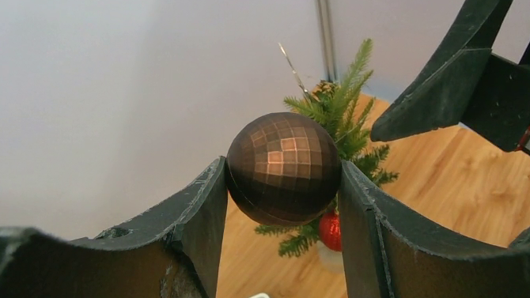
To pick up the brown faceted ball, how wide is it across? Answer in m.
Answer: 0.04
